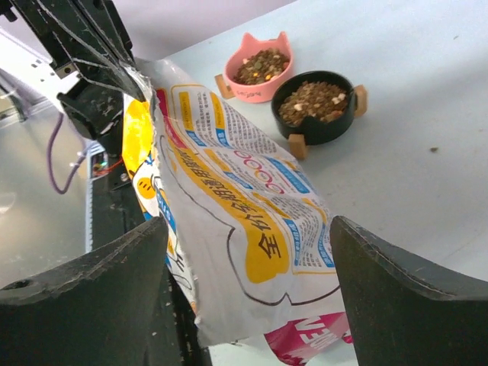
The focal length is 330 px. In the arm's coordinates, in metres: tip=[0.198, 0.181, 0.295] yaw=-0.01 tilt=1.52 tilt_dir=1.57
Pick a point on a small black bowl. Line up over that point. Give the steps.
Small black bowl: pixel (319, 133)
Where the gripper would land: (300, 342)
Gap right in the picture ≈ 0.057 m
Gap up in the picture ≈ 0.273 m
Picture right, in the arm's axes = (cos(yaw), sin(yaw)) = (cos(-0.01), sin(-0.01)) = (1.000, -0.010)
Picture up, in the arm's axes = (-sin(yaw), cos(yaw)) = (0.010, 1.000)
Move = gap right × picture right + gap up × picture up = 0.057 × (1.000, -0.010) + 0.273 × (0.010, 1.000) = (0.060, 0.272) m
Goal = tip + move = (0.198, 0.181) + (0.060, 0.272) = (0.258, 0.453) m
Distance to move = √(0.060² + 0.272²) = 0.279 m
Lined up to begin with (within 0.02 m)? 0.279 ≥ 0.02, so no
